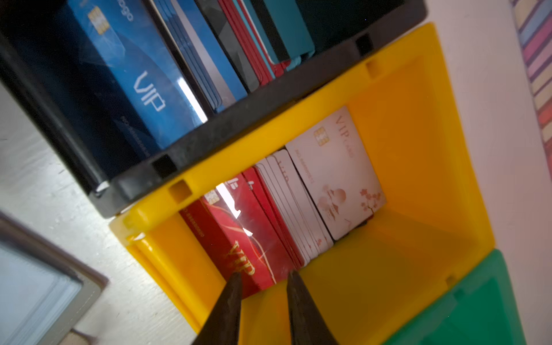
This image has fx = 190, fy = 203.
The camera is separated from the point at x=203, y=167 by 0.072 m.
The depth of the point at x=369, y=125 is 0.136 m.
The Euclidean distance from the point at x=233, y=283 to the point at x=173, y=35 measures 0.131 m.
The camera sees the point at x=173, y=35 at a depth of 0.114 m.
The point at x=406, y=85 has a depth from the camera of 0.097 m.
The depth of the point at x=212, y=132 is 0.072 m.
